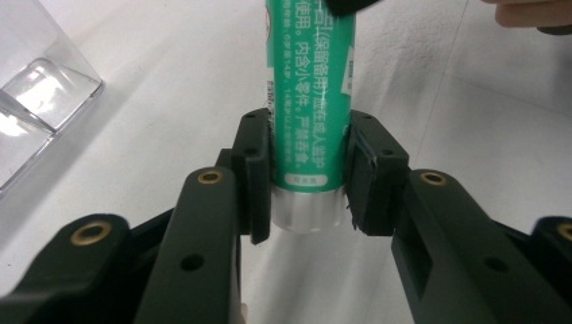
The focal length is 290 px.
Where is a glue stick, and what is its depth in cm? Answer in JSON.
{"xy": [310, 37], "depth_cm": 7.8}
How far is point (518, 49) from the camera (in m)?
0.197
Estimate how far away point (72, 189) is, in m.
0.154
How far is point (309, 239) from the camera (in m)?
0.141
